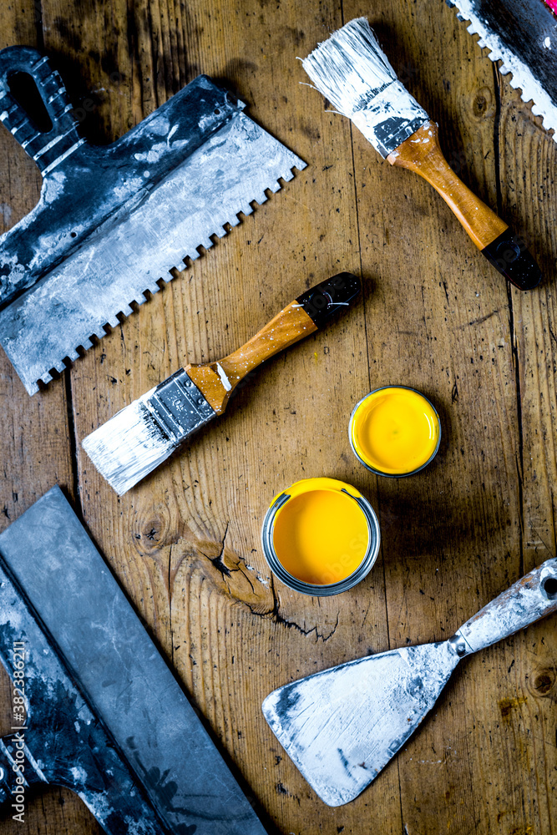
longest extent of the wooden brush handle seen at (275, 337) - 13 centimetres.
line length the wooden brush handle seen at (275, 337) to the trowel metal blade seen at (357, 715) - 27 centimetres.
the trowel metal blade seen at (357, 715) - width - 8 centimetres.
